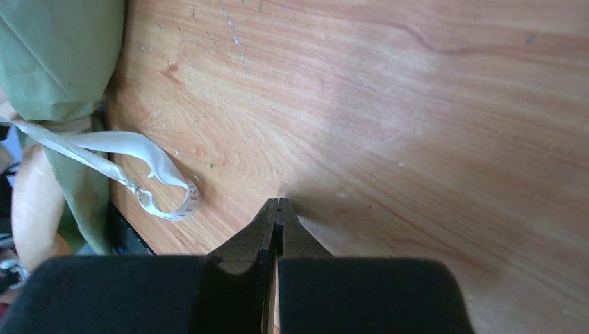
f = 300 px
the spot at x=16, y=182 range from camera	0.294 m
how much farther the spot at x=324, y=86 is than the spot at x=477, y=173	0.028 m
depth of the spot at x=362, y=248	0.129 m
Distance (the spot at x=477, y=173, the spot at x=16, y=182)	0.388 m
farthest of the spot at x=128, y=193 and the spot at x=265, y=99	the spot at x=128, y=193
